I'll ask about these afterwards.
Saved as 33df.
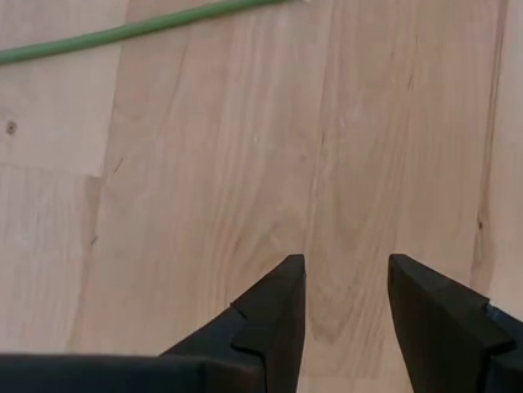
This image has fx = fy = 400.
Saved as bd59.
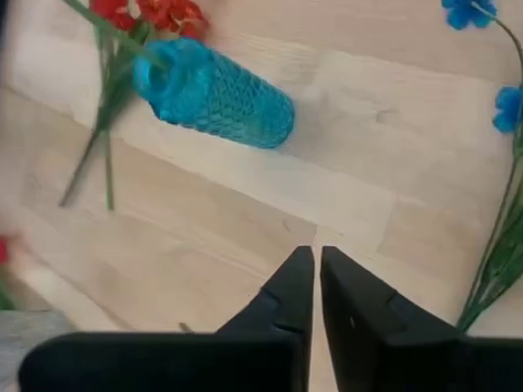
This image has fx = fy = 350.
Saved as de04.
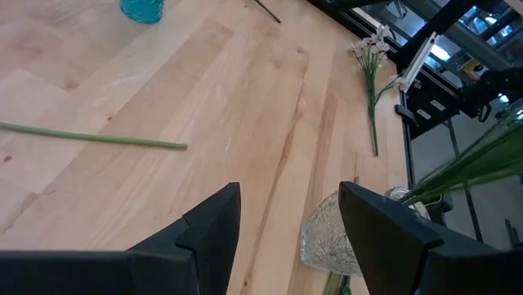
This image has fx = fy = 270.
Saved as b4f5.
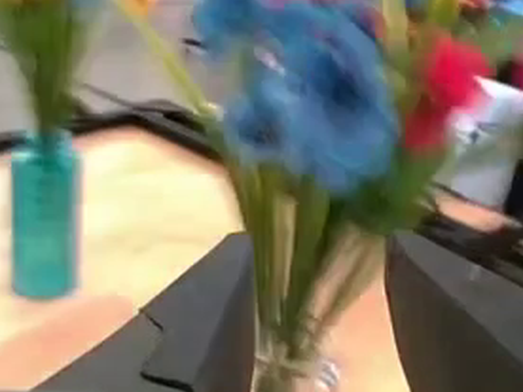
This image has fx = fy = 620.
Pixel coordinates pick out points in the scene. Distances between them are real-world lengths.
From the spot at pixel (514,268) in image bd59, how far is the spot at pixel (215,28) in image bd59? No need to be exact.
approximately 33 centimeters

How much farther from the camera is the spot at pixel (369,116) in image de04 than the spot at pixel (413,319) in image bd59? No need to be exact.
44 centimeters

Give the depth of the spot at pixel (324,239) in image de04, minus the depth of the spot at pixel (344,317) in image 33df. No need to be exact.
6 centimeters

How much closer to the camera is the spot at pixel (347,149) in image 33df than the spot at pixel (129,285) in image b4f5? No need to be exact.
35 centimeters

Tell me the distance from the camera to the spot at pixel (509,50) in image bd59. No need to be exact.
approximately 23 centimeters

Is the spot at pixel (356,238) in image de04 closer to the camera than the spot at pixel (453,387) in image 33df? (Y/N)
N

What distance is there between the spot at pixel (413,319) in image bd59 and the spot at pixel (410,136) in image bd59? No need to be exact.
approximately 22 centimeters

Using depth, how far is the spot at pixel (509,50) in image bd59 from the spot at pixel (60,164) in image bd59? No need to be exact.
approximately 50 centimeters

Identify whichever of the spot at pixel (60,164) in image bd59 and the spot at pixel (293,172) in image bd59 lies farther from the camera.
the spot at pixel (60,164) in image bd59

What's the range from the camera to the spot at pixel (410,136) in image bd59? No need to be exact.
approximately 26 centimeters

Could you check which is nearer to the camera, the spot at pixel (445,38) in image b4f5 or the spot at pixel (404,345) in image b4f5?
the spot at pixel (404,345) in image b4f5

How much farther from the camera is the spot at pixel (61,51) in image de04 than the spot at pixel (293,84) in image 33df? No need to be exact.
9 centimeters

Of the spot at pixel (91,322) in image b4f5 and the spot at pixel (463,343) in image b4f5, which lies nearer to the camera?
the spot at pixel (463,343) in image b4f5

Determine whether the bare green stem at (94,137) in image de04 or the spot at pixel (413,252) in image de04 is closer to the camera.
the spot at pixel (413,252) in image de04

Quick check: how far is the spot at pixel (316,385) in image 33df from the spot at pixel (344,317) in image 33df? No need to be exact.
approximately 4 centimeters

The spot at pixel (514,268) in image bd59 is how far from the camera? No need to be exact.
approximately 20 centimeters

